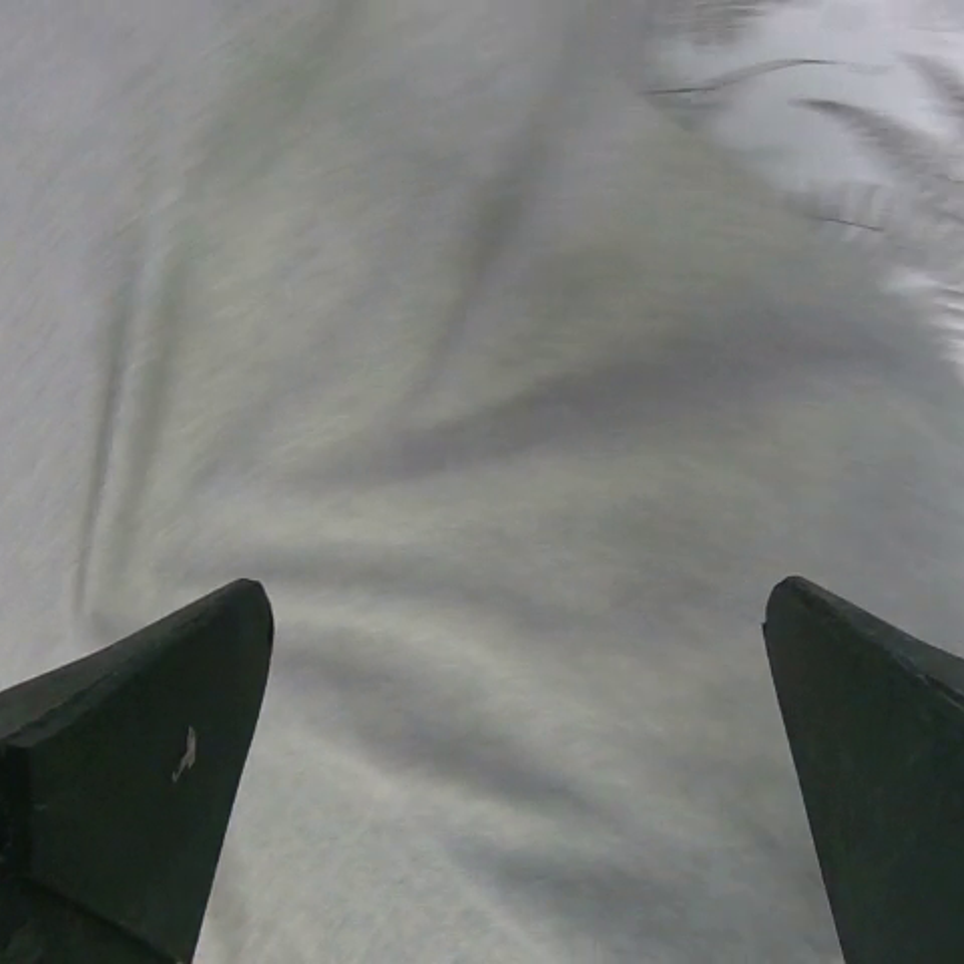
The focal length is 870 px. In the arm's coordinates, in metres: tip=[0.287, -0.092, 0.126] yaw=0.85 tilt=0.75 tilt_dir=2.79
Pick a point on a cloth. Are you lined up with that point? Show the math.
Cloth: at (274, 292)
Going straight down, the gripper lands at: (650, 480)
Error right in the picture ≈ -0.129 m
Error up in the picture ≈ 0.059 m
Picture right, in the arm's axes = (cos(yaw), sin(yaw)) = (cos(0.85), sin(0.85)) = (0.660, 0.751)
Picture up, in the arm's axes = (-sin(yaw), cos(yaw)) = (-0.751, 0.660)
Move = error right × picture right + error up × picture up = -0.129 × (0.660, 0.751) + 0.059 × (-0.751, 0.660) = (-0.129, -0.058) m
Target = tip + move = (0.287, -0.092) + (-0.129, -0.058) = (0.158, -0.150) m
Distance to move = √((-0.129)² + (-0.058)²) = 0.141 m
Lined up (within 0.02 m)? 0.141 ≥ 0.02, so no
